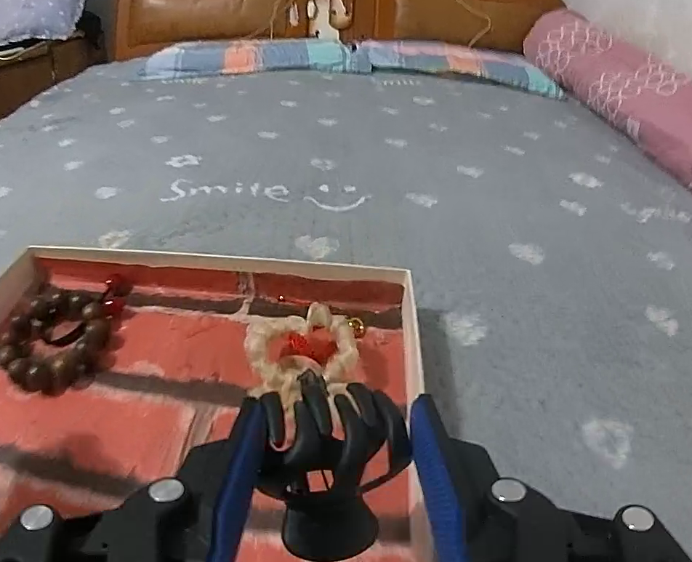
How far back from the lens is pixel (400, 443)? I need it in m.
about 0.122 m
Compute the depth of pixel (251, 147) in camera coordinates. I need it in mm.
about 635 mm
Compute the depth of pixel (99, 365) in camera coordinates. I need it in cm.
about 27.0 cm
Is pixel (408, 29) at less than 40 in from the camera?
no
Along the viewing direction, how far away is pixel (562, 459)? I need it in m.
about 0.231 m
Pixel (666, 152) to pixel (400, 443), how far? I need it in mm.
about 930 mm
